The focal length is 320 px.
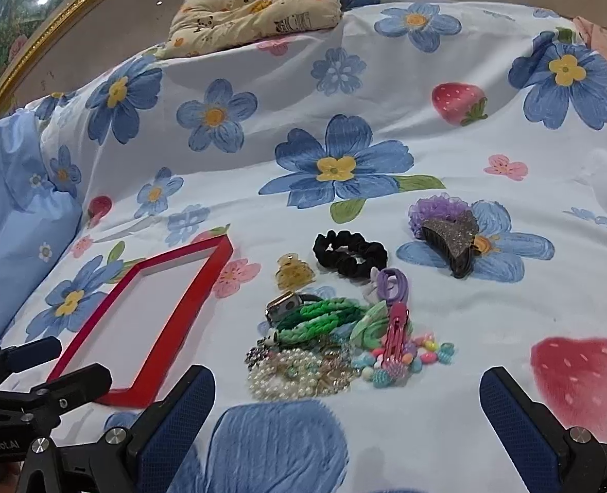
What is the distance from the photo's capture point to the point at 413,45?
20.94 inches

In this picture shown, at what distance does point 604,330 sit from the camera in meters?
0.170

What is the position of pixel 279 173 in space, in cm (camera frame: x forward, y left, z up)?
(63.3, 5.0, 14.8)

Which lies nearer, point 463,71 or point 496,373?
point 496,373

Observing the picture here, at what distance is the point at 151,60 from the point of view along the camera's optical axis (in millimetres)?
624

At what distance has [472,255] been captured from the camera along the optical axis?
295 mm

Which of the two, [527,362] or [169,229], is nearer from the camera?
[527,362]

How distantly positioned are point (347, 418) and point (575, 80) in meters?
0.689

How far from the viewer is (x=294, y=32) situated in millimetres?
580

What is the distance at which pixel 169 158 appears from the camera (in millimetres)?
690

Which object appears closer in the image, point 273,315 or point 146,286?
point 273,315

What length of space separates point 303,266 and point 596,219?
1.431ft

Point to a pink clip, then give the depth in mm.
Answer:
[397, 335], 237 mm

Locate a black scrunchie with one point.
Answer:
(350,252)

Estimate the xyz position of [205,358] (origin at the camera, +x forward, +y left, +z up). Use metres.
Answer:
(0.293, 0.101, -0.109)

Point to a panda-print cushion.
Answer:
[262,5]

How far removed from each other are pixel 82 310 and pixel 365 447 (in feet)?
1.820

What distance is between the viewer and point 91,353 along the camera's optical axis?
36.8cm

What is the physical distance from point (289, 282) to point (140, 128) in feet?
1.954

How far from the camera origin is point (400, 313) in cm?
24.7
